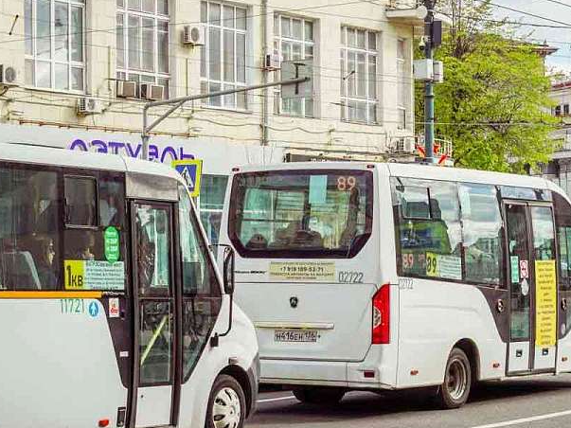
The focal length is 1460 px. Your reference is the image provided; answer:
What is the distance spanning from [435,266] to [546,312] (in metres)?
2.62

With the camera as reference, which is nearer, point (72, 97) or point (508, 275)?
point (508, 275)

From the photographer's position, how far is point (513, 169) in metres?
56.2

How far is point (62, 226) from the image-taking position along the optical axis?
11.3 m

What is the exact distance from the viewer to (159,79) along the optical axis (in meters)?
36.0

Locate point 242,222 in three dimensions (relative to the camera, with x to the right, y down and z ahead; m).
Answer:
(-0.47, 0.09, 16.02)

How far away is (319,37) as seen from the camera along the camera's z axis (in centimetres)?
4020

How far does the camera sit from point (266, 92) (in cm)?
3890

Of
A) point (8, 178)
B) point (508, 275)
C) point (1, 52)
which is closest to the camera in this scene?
point (8, 178)

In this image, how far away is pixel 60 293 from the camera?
36.7ft

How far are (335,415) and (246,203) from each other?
2501 mm

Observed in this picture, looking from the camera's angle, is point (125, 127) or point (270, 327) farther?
point (125, 127)

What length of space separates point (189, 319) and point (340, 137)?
28928 mm

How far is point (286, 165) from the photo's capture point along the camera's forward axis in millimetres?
15832

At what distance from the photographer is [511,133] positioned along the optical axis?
53.3m

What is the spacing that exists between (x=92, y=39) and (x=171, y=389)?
22.6 m

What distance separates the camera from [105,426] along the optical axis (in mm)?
11498

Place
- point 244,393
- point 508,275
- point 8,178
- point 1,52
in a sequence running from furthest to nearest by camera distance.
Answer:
point 1,52 → point 508,275 → point 244,393 → point 8,178

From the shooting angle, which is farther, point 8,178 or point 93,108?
point 93,108

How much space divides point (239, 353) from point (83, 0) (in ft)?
73.0

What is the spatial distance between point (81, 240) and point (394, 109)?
32.5m

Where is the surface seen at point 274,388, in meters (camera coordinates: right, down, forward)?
(-0.13, 1.93, 16.15)
